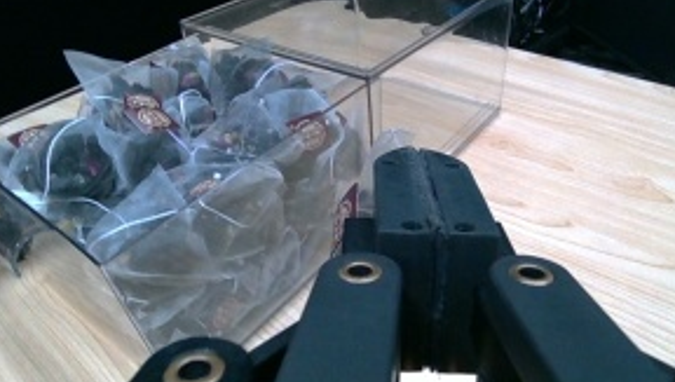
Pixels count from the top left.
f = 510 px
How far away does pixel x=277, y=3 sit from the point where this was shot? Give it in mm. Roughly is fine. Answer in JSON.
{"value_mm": 389}
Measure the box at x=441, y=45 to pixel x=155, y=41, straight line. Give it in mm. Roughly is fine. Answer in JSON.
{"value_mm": 1087}
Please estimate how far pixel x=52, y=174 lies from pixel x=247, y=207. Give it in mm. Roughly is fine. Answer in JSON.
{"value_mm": 97}
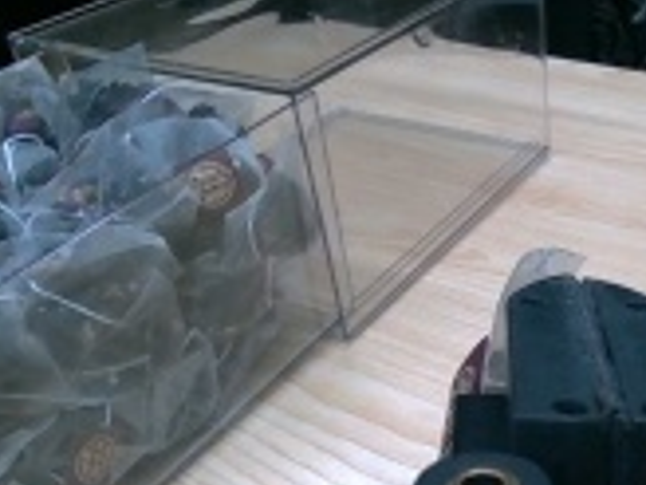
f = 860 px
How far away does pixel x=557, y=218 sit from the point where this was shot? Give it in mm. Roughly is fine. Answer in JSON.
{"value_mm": 411}
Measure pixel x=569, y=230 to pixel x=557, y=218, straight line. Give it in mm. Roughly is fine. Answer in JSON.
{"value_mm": 13}
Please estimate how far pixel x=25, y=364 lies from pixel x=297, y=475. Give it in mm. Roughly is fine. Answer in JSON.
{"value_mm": 95}
